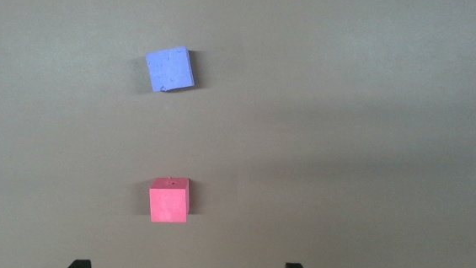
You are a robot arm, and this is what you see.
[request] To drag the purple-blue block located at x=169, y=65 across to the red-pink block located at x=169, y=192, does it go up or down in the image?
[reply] Down
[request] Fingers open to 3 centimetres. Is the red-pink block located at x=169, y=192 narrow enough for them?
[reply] No
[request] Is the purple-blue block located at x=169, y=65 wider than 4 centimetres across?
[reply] Yes
